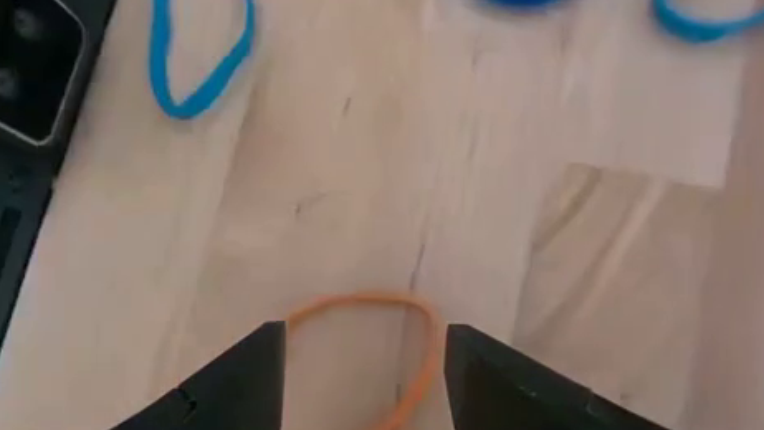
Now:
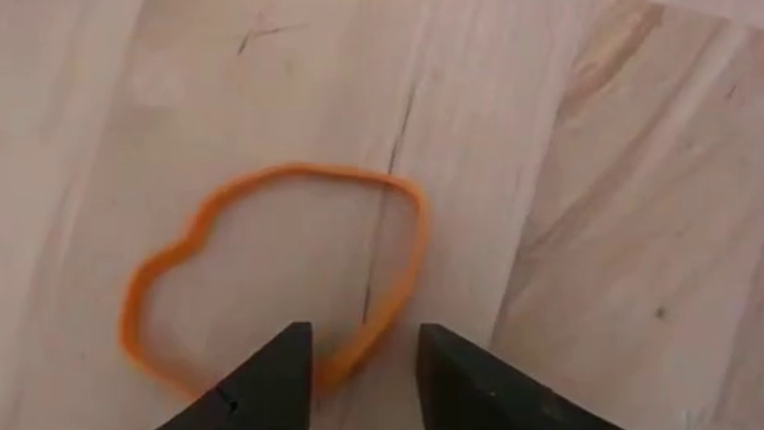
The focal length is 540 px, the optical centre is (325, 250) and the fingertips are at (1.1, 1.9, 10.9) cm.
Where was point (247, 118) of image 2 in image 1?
[304, 261]
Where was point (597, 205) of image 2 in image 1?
[566, 315]
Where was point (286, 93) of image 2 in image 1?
[332, 242]
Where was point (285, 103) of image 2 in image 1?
[331, 249]
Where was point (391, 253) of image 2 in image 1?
[413, 356]
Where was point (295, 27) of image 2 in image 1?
[334, 193]
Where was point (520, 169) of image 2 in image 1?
[505, 290]
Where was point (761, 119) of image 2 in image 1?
[683, 246]
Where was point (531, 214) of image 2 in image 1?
[516, 322]
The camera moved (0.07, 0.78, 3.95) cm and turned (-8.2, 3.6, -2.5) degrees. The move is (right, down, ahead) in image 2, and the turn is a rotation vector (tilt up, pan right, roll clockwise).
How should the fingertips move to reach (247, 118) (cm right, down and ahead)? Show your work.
In image 1: (304, 261)
Lens distortion: small
Corrected for the turn = (304, 261) rotated by (8.2, -3.6, 2.5) degrees = (271, 182)
Parallax in y = 182 - 118 = 64 px
Pixels from centre = 182 - 250 = -68 px
Depth = (focal length * move down - pixels from centre * move ahead) / parallax = (540 * 0.78 - (-68) * 3.95) / 64 = (421.2 - (-268.6)) / 64 = 689.8 / 64 = 10.8 cm
Right of the camera = (x - centre x) * depth / focal length = (247 - 325) * 10.8 / 540 = -1.6 cm
Down from the camera = (y - centre y) * depth / focal length = (118 - 250) * 10.8 / 540 = -2.6 cm
From the fingertips = (right, down, depth) - fingertips = (-1.6, -2.6, 10.8) - (1.1, 1.9, 10.9) = (-2.7, -4.5, -0.1) cm
If I closed now, would that point be between the fingertips? no
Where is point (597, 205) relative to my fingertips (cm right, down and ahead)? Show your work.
In image 1: (566, 315)
Lens distortion: small
Corrected for the turn = (566, 315) rotated by (8.2, -3.6, 2.5) degrees = (523, 246)
Parallax in x = 523 - 597 = -74 px
Pixels from centre = 523 - 325 = 198 px
Depth = (focal length * move right - pixels from centre * move ahead) / parallax = (540 * 0.07 - 198 * 3.95) / (-74) = (37.8 - 782.1) / (-74) = -744.3 / (-74) = 10.1 cm
Right of the camera = (x - centre x) * depth / focal length = (597 - 325) * 10.1 / 540 = 5.1 cm
Down from the camera = (y - centre y) * depth / focal length = (205 - 250) * 10.1 / 540 = -0.8 cm
From the fingertips = (right, down, depth) - fingertips = (5.1, -0.8, 10.1) - (1.1, 1.9, 10.9) = (4.0, -2.7, -0.8) cm
If I closed now, would that point be between the fingertips? no
